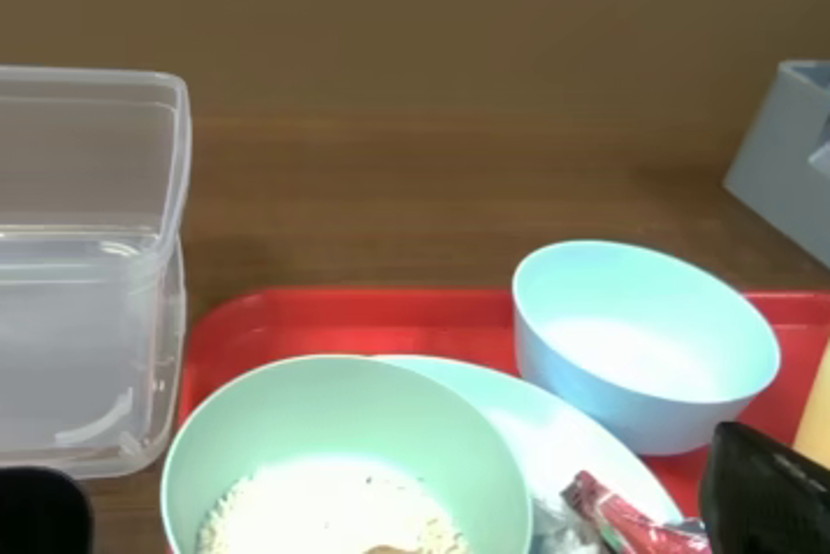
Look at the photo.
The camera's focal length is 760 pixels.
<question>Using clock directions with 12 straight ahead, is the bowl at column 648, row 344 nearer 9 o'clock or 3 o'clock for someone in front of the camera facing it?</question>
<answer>9 o'clock</answer>
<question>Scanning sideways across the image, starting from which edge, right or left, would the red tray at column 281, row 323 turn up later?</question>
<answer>Right</answer>
